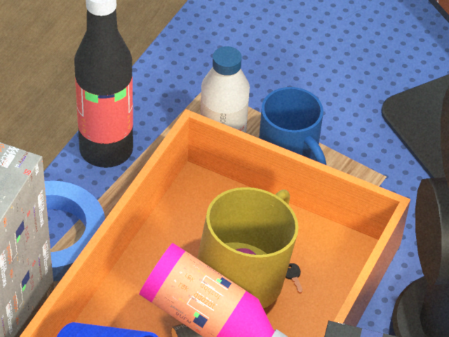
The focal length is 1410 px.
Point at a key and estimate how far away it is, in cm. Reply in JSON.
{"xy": [295, 275], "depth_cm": 145.5}
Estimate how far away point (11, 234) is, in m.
1.261
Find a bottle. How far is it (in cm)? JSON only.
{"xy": [104, 89], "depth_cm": 145.4}
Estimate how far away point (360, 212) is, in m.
1.476
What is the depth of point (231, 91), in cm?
147.3
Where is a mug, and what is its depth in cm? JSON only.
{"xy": [293, 116], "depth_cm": 155.4}
